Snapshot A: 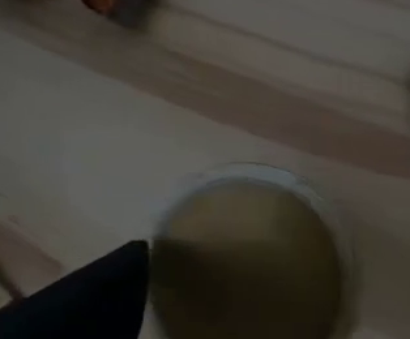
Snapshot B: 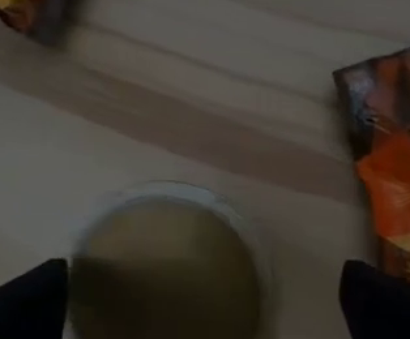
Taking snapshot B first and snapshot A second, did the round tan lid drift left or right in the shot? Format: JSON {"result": "right"}
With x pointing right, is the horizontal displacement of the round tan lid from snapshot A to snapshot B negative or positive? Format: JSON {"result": "negative"}
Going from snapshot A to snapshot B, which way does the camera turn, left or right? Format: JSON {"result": "right"}
